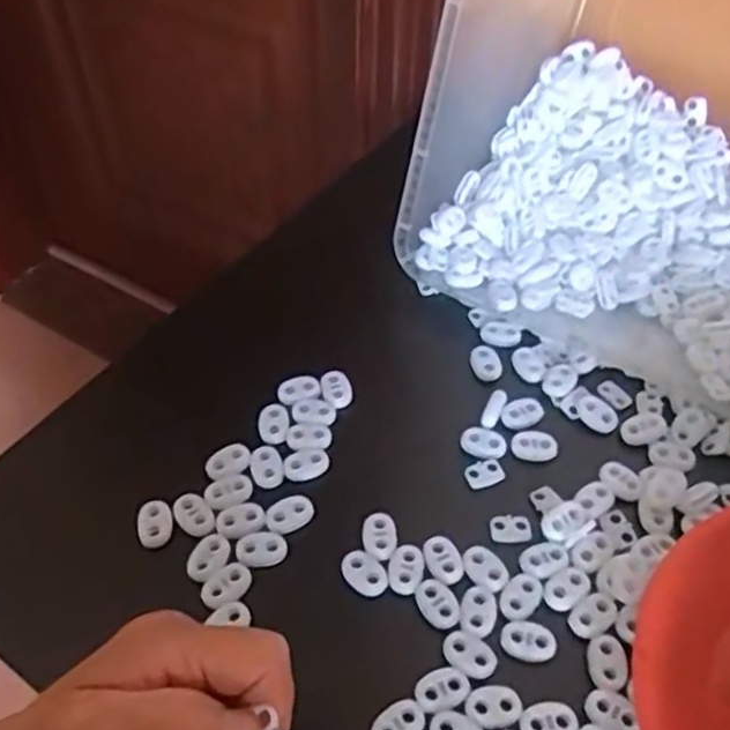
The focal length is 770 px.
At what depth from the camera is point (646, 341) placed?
429mm

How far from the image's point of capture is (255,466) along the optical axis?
1.250ft

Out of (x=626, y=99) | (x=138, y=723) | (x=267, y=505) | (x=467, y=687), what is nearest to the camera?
(x=138, y=723)

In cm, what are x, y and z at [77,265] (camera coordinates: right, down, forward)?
(-60.1, -20.9, 162.3)

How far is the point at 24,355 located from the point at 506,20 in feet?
4.923

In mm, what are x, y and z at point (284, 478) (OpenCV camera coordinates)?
(-39, 56, 379)

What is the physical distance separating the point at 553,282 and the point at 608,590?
6.85 inches

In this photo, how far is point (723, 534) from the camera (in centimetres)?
34.0

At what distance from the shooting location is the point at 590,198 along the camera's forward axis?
453mm

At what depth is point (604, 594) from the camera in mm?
341

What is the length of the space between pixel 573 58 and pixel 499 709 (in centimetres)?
37.1

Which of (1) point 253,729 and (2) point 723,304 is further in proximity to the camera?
(2) point 723,304

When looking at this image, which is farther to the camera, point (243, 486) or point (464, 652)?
point (243, 486)

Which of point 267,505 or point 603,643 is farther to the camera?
point 267,505

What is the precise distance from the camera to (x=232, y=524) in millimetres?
360

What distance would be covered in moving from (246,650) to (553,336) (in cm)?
25.5

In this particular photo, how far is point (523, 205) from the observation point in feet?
1.481

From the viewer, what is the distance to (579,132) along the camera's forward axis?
0.468m

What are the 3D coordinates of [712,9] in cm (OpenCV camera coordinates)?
(20.1, -20.6, 44.6)

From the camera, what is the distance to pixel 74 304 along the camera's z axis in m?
1.704

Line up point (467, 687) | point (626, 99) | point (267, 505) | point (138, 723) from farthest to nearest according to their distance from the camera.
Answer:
point (626, 99) → point (267, 505) → point (467, 687) → point (138, 723)

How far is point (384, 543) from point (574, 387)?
0.455 feet

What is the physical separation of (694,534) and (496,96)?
287 millimetres
